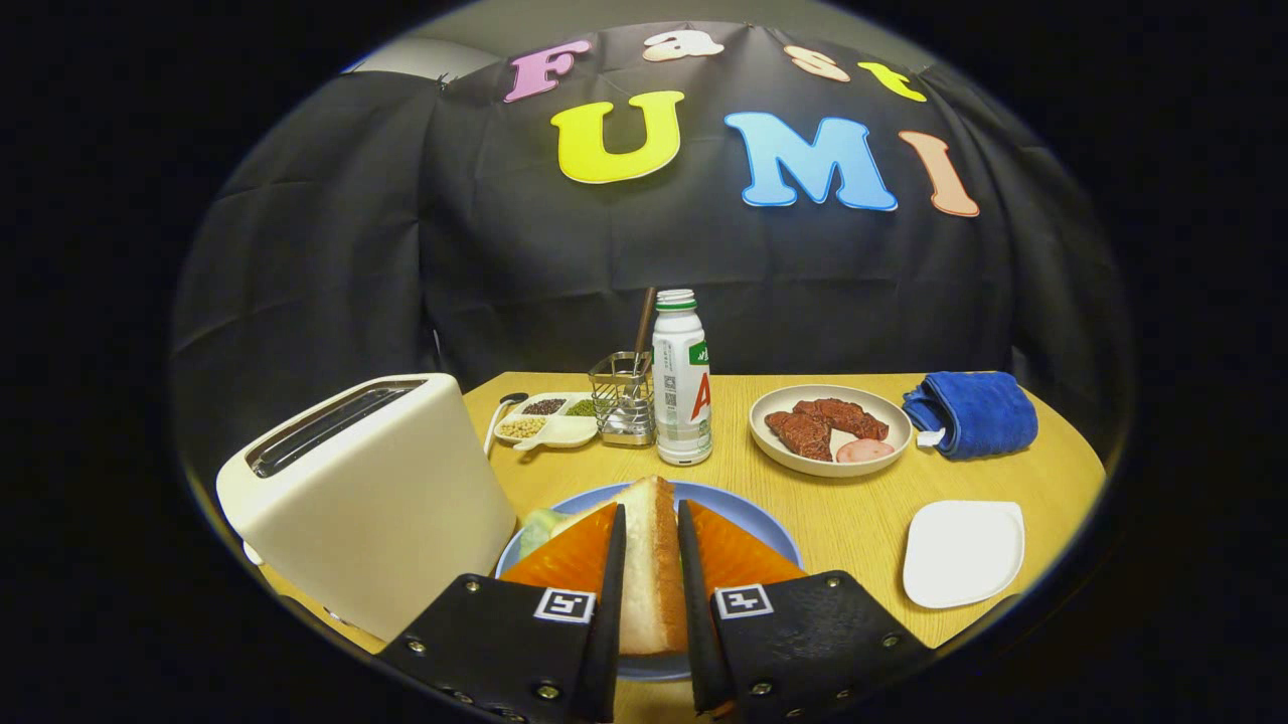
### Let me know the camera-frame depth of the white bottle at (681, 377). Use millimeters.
314 millimeters

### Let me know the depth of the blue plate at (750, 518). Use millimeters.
218 millimeters

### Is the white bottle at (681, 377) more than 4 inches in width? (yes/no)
No

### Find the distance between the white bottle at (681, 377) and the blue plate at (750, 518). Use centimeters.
16.1 centimeters

